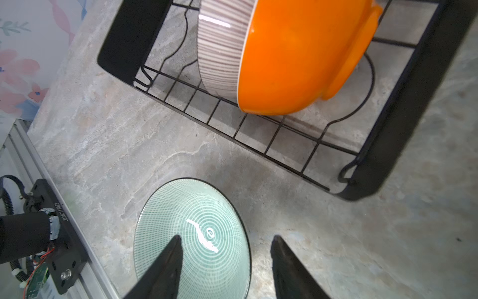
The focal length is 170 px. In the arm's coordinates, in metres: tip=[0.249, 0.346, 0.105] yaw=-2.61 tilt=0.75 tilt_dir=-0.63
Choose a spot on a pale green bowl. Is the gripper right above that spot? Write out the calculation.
Pale green bowl: pixel (188, 210)
Where the gripper would land: (259, 218)
Gap right in the picture ≈ -0.075 m
Gap up in the picture ≈ 0.006 m
Picture right, in the arm's axes = (cos(yaw), sin(yaw)) = (cos(-2.61), sin(-2.61)) = (-0.862, -0.507)
Picture up, in the arm's axes = (-sin(yaw), cos(yaw)) = (0.507, -0.862)
Move = gap right × picture right + gap up × picture up = -0.075 × (-0.862, -0.507) + 0.006 × (0.507, -0.862) = (0.068, 0.033) m
Target = tip + move = (0.249, 0.346) + (0.068, 0.033) = (0.317, 0.379) m
Length of the move = √(0.068² + 0.033²) = 0.076 m
Lined up (within 0.02 m)? 0.076 ≥ 0.02, so no
